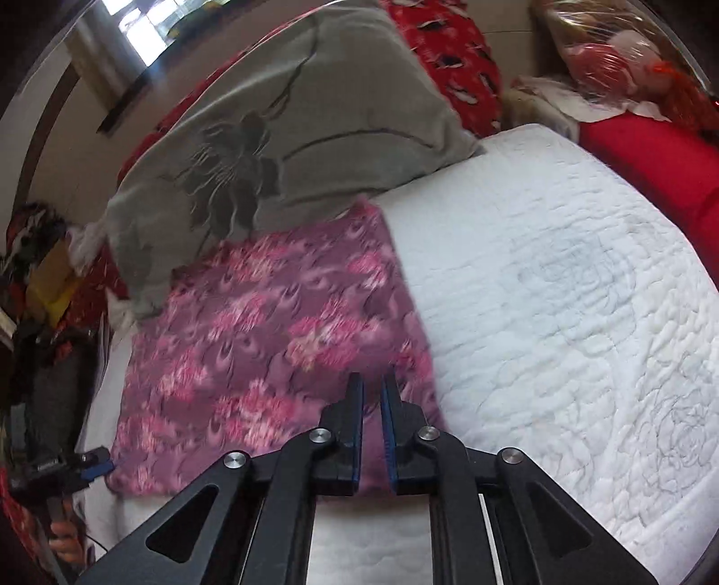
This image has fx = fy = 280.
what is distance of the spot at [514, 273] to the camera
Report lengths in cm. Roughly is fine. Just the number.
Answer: 19
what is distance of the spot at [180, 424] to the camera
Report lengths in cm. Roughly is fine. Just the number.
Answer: 19
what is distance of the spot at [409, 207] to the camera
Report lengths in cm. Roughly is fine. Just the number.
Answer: 29
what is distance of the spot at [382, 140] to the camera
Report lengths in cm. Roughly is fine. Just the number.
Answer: 28
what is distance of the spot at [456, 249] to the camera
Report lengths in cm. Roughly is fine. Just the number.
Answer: 23
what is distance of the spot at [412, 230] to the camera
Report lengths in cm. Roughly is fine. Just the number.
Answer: 27
